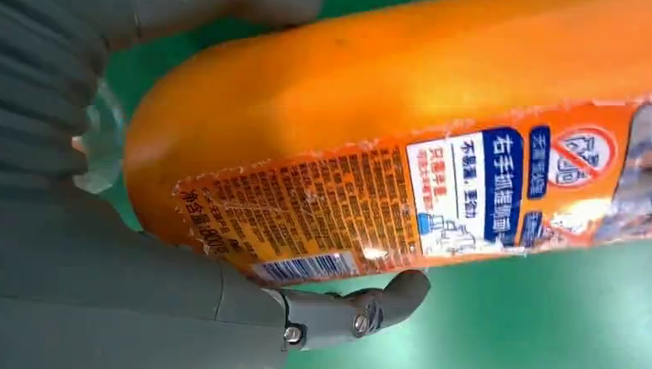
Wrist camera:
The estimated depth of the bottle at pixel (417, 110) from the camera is 10 centimeters.
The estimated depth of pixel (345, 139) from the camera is 10 centimeters.
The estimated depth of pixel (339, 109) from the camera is 10 centimeters.
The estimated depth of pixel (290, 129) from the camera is 10 centimeters.
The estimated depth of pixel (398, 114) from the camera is 10 centimeters.
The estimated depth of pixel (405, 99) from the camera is 10 centimeters.
